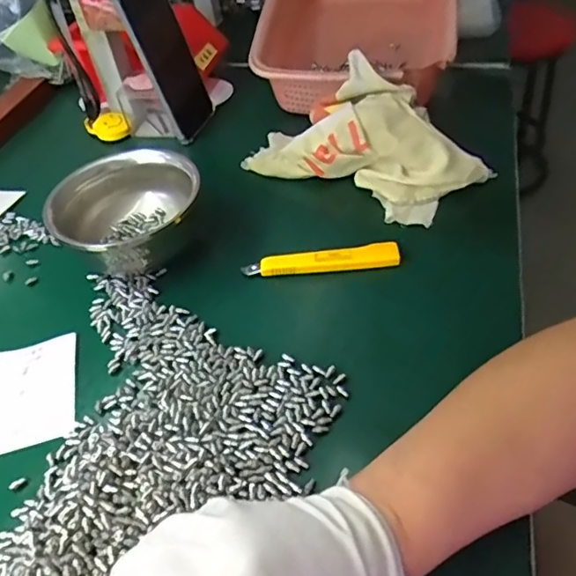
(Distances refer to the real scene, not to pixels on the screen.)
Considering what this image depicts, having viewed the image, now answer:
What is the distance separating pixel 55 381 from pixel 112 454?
0.296ft

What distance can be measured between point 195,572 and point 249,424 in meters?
0.16

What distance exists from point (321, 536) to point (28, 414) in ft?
0.84

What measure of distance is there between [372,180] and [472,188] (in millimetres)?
91

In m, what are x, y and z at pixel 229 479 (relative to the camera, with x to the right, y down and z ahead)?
(-0.036, 0.116, 0.325)

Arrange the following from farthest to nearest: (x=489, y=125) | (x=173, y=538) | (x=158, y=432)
1. (x=489, y=125)
2. (x=158, y=432)
3. (x=173, y=538)

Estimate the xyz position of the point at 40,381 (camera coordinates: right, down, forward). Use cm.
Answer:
(-18.4, 7.0, 39.7)

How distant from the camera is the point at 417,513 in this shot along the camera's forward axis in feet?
0.79

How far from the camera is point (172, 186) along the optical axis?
473mm

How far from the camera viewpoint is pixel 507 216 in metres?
0.48

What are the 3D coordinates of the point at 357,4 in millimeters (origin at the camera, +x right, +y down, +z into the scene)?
(97, -399, 752)

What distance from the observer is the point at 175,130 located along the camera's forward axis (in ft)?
1.99

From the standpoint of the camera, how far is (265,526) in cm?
21.6

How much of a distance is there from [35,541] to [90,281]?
0.22 m

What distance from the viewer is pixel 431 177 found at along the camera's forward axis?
0.48m

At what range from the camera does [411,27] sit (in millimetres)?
648

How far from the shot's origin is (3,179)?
0.65 metres

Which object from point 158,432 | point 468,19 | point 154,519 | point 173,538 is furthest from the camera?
point 468,19

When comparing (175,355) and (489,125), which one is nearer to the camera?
(175,355)

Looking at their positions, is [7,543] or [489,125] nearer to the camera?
[7,543]

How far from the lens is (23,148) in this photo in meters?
0.68

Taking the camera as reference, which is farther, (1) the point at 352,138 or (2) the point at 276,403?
(1) the point at 352,138

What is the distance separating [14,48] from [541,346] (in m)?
0.75
